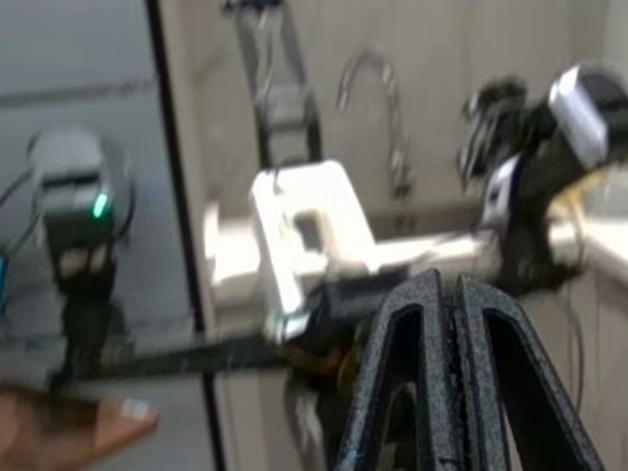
Comparing the point at [302, 151] with the point at [320, 8], the nearer to the camera is the point at [302, 151].
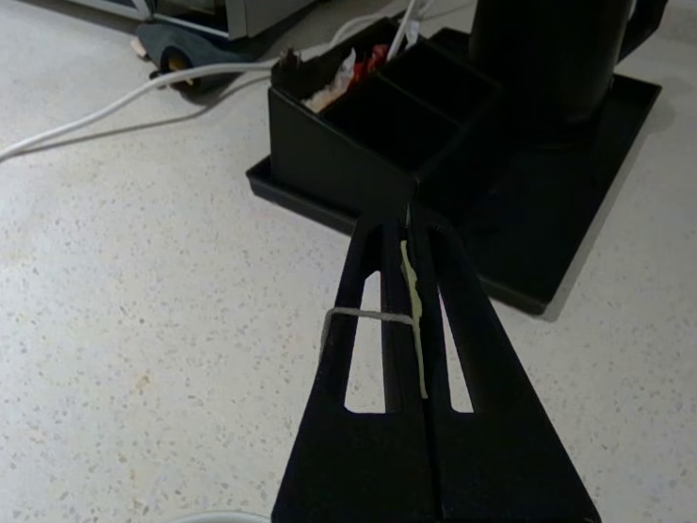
Comparing the point at [103, 406] with the point at [410, 37], the nearer to the camera is the point at [103, 406].
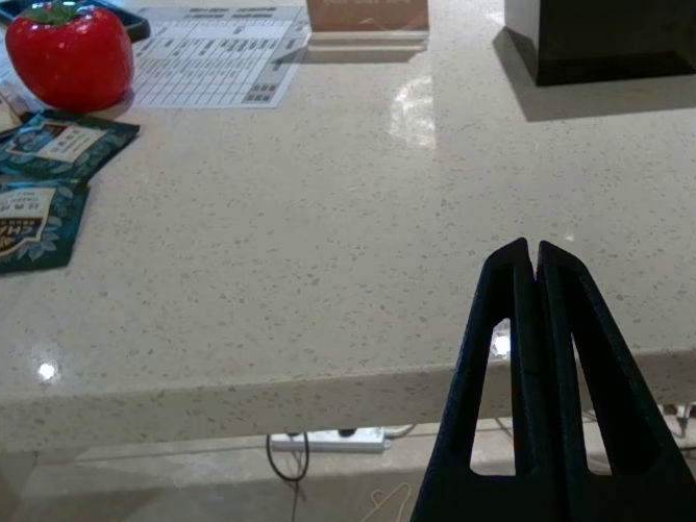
Comparing the point at [495, 463] with the point at [209, 2], the nearer to the camera is the point at [209, 2].
